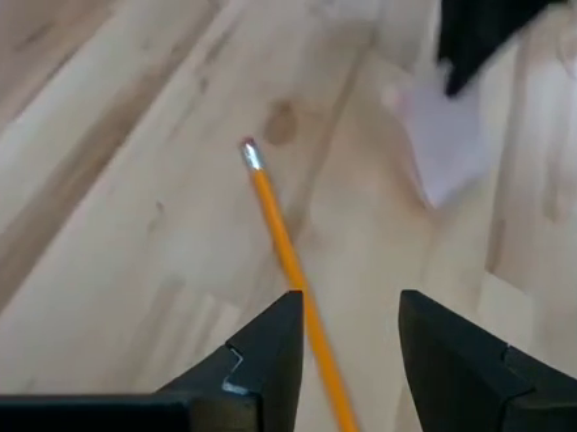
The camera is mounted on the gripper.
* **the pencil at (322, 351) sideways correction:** left: 0.010 m
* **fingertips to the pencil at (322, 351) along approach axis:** 0.085 m
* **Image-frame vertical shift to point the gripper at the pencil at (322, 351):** down
